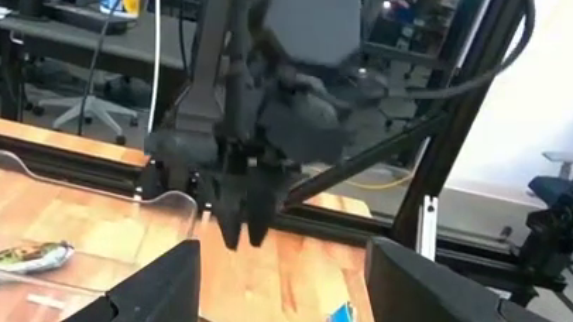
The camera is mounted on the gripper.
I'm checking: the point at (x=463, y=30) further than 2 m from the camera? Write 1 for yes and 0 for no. 1
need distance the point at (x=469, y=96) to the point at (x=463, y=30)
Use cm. 321.0 cm
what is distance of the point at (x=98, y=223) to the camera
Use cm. Estimated at 59.7 cm.
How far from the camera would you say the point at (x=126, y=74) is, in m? Roughly 0.961 m from the viewpoint.
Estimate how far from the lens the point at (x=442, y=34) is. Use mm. 3719 mm or so.
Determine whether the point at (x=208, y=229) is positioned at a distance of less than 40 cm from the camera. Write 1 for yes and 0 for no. 0
